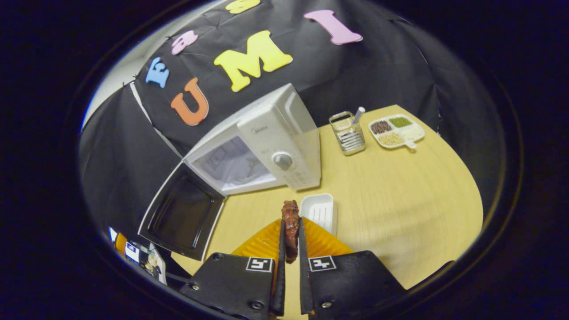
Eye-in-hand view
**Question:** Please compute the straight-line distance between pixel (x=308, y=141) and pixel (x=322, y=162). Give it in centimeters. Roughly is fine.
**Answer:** Close to 11 cm.

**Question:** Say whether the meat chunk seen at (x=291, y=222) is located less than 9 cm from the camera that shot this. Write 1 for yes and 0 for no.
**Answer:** 0

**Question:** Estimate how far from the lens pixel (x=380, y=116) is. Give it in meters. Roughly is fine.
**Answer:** Roughly 0.42 m from the viewpoint.

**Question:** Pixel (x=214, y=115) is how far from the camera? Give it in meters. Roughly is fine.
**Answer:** Depth: 0.71 m.

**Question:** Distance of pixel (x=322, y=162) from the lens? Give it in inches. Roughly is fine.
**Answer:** I'd say 16 in.

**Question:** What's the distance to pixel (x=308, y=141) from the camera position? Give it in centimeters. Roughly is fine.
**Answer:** Around 34 cm.

